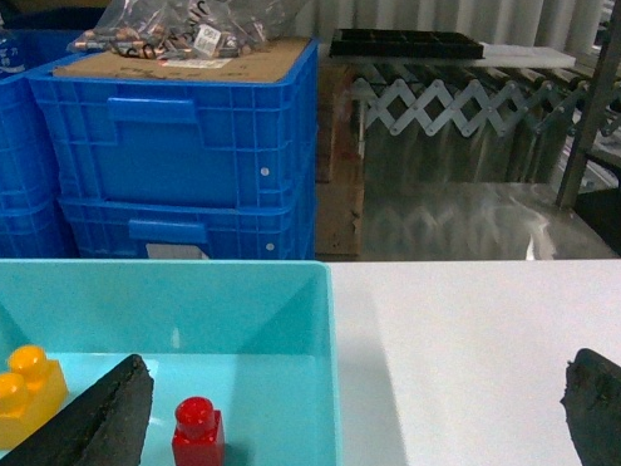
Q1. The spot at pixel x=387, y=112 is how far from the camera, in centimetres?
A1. The depth is 151.1cm.

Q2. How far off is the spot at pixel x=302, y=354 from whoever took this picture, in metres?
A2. It's about 0.467m away.

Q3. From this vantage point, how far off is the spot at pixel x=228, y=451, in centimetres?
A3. It's 37.2cm away.

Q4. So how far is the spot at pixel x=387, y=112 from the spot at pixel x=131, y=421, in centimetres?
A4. Best guess: 150.0cm.

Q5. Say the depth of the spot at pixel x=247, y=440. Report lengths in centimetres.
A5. The spot at pixel x=247, y=440 sits about 38.1cm away.

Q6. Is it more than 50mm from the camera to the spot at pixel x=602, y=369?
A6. Yes.

